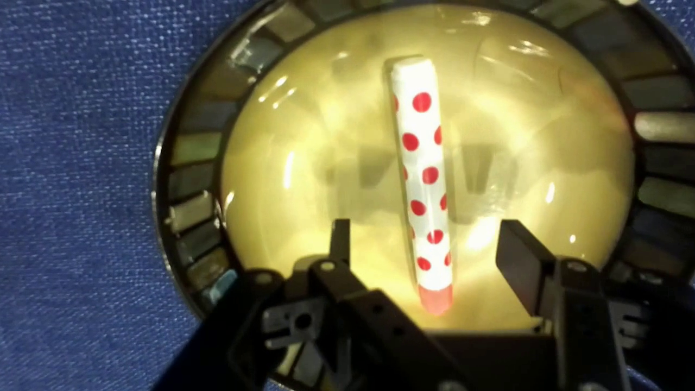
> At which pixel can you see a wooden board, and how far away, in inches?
I don't see any wooden board in this image.
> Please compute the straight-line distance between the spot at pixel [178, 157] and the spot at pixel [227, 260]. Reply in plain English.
2.2 inches
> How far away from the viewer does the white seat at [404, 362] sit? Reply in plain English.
I can't tell, because I don't see any white seat.
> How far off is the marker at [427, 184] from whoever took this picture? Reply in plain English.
Maybe 6.8 inches.
